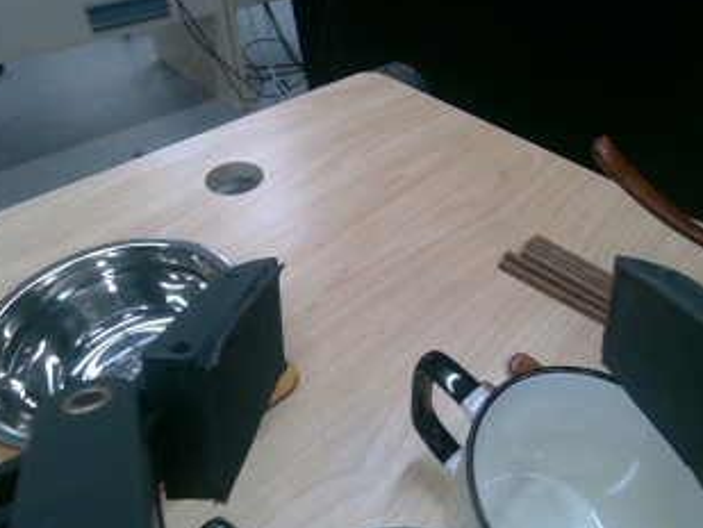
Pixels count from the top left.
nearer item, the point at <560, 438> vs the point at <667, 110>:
the point at <560, 438>
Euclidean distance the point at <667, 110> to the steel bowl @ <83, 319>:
1192mm
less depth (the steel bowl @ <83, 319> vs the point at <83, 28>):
the steel bowl @ <83, 319>
